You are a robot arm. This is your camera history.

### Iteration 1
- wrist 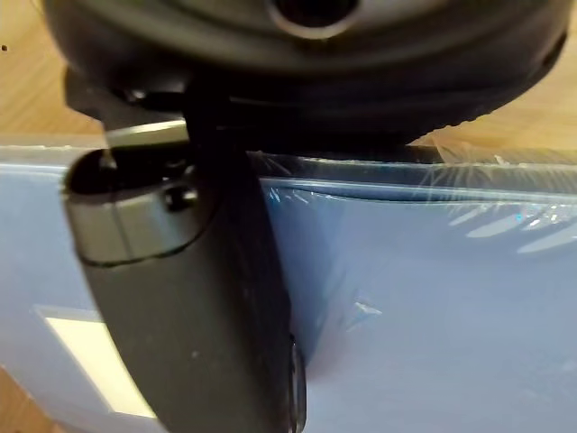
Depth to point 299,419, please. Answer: 3.8 inches
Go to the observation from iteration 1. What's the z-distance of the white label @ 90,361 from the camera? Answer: 5.3 inches
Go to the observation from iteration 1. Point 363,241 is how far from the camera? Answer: 3.1 inches

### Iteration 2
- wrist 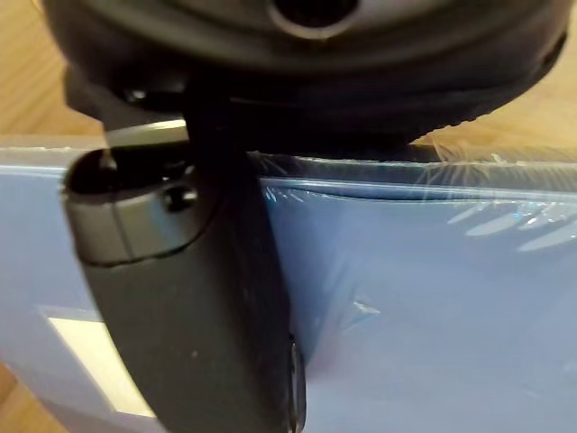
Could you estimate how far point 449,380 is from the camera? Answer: 4.1 inches
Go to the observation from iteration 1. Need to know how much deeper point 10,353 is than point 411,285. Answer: 2.4 inches
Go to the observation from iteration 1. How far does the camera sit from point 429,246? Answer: 3.0 inches
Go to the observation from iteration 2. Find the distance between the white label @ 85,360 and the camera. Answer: 5.5 inches
